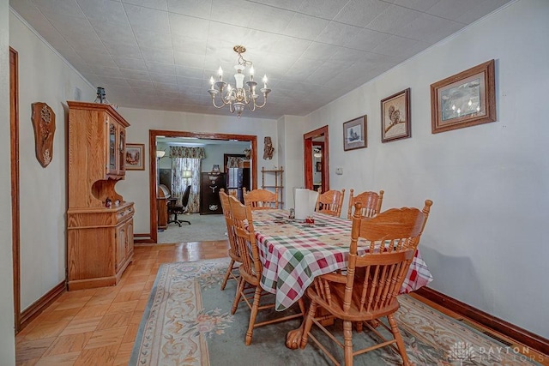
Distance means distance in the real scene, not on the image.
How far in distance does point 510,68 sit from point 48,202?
159 inches

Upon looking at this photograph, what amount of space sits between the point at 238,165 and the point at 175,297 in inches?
259

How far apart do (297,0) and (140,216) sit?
13.5 feet

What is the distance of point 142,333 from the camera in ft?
5.81

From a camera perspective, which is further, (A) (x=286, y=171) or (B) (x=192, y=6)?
(A) (x=286, y=171)

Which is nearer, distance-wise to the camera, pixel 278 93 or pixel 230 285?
pixel 230 285

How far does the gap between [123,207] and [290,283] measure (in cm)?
248

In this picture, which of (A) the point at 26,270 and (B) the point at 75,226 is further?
(B) the point at 75,226

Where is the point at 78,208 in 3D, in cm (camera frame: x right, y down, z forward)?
(-208, 27, 259)

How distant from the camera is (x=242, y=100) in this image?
2.50 metres

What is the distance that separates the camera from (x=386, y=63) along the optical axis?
2.72 meters

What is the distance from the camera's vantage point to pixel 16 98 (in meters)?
1.89

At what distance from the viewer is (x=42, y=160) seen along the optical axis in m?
2.21

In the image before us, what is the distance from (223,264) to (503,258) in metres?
2.84

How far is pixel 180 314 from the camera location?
203 cm

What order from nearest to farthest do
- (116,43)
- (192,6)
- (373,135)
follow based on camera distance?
(192,6) < (116,43) < (373,135)

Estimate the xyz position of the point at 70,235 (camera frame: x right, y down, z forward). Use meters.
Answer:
(-2.13, 0.55, 2.55)

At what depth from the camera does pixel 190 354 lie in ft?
5.09

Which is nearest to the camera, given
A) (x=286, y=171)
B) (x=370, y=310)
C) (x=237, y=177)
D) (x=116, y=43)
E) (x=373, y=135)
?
(x=370, y=310)

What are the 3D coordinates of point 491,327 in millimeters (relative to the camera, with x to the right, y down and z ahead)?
(1636, 1095, 1847)

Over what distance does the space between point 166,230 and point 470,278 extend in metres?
5.48

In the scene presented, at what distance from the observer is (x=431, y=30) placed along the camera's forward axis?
2.11m

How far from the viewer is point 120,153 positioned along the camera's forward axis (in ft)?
10.7
